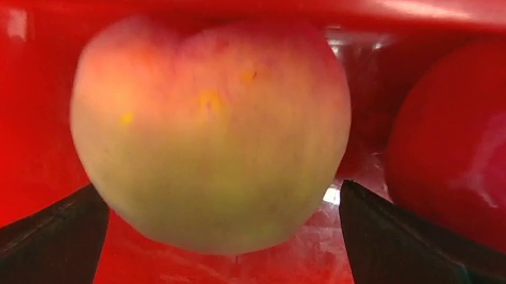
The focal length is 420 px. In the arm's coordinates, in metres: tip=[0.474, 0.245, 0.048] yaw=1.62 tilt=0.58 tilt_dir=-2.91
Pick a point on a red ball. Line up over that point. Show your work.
Red ball: pixel (476, 159)
Going straight down, the gripper lands at: (223, 191)
Error right in the picture ≈ 0.067 m
Error up in the picture ≈ 0.028 m
Picture right, in the arm's axes = (cos(yaw), sin(yaw)) = (cos(1.62), sin(1.62)) = (-0.049, 0.999)
Picture up, in the arm's axes = (-sin(yaw), cos(yaw)) = (-0.999, -0.049)
Move = error right × picture right + error up × picture up = 0.067 × (-0.049, 0.999) + 0.028 × (-0.999, -0.049) = (-0.031, 0.066) m
Target = tip + move = (0.474, 0.245) + (-0.031, 0.066) = (0.443, 0.311) m
Length of the move = √((-0.031)² + 0.066²) = 0.073 m
Already lined up (within 0.02 m)? 0.073 ≥ 0.02, so no
